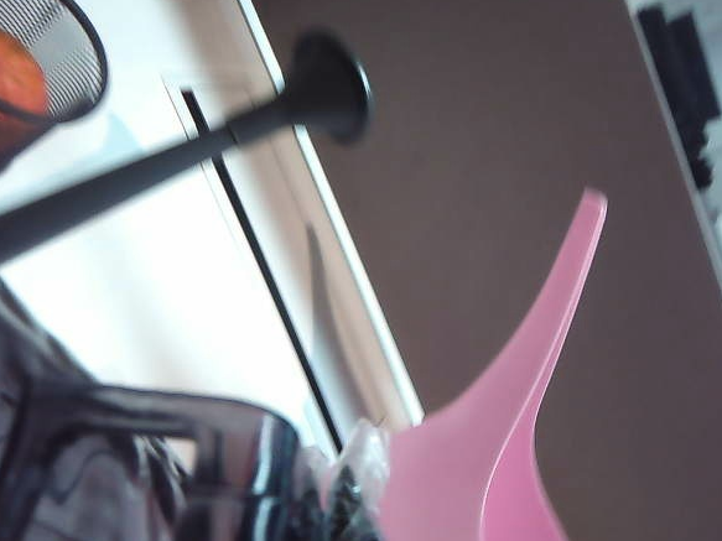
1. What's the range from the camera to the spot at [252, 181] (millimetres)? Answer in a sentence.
Relative to the camera, the spot at [252, 181] sits at a depth of 544 millimetres.
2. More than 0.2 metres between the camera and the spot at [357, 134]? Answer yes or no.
Yes.
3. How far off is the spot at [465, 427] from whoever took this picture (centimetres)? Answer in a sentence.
Relative to the camera, the spot at [465, 427] sits at a depth of 37.4 centimetres.
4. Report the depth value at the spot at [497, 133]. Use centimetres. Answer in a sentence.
The spot at [497, 133] lies at roughly 50.4 centimetres from the camera.
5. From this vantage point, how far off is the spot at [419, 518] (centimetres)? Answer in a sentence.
From where the picture was taken, the spot at [419, 518] is about 37.1 centimetres away.
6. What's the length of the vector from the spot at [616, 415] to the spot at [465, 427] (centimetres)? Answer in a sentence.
The vector from the spot at [616, 415] to the spot at [465, 427] has a length of 23.2 centimetres.
